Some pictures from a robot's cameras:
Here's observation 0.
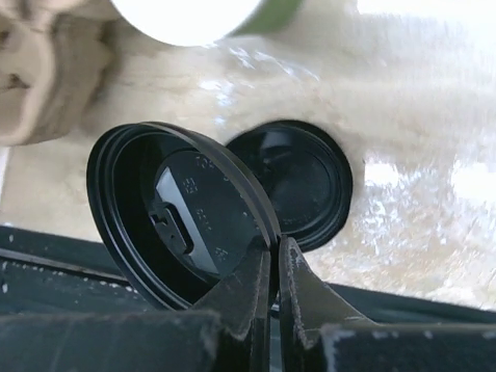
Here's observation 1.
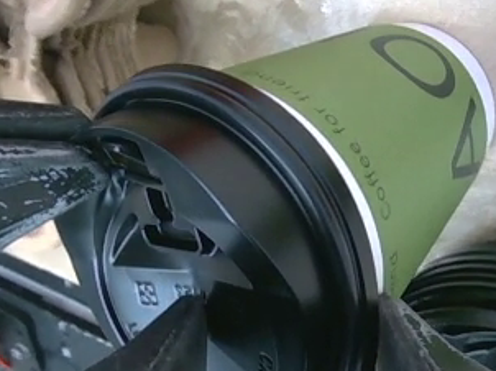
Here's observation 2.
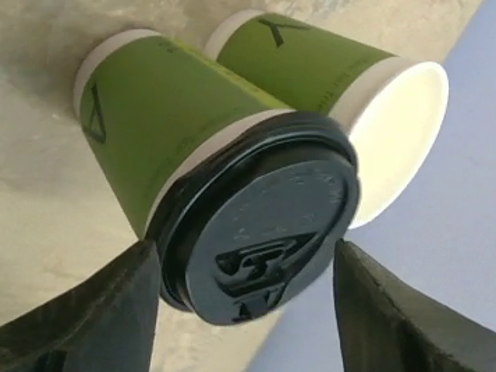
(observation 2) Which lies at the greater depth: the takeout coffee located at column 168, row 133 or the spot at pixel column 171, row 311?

The spot at pixel column 171, row 311

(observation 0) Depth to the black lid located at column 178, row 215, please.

17.4 centimeters

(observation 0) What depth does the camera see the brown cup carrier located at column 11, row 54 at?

32.3 centimeters

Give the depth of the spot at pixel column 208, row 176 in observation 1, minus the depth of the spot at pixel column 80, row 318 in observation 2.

3.6 centimeters

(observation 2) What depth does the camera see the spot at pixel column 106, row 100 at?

22.4 centimeters

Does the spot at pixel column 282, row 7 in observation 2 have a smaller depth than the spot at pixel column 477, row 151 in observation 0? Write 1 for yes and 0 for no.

0

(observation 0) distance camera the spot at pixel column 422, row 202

27.7 centimeters

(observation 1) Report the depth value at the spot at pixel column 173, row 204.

13.6 centimeters

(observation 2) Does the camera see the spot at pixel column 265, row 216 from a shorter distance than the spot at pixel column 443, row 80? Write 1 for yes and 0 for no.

1

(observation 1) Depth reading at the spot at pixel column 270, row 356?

13.5 centimeters

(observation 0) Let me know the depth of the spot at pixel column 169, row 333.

3.3 centimeters

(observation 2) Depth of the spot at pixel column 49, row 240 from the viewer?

29.3 centimeters

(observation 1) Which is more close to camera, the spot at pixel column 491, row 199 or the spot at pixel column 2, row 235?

The spot at pixel column 2, row 235

